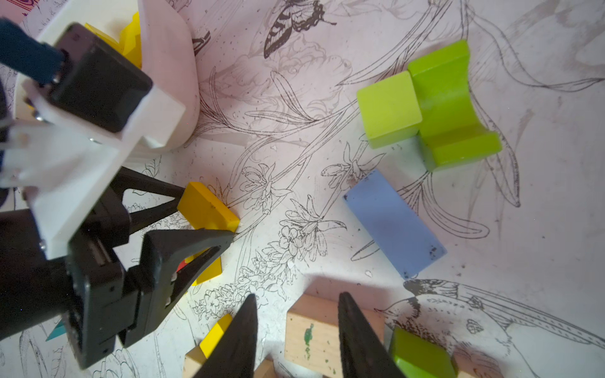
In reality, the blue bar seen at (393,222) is 29 mm wide.
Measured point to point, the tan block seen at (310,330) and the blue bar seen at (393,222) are 81 mm apart.
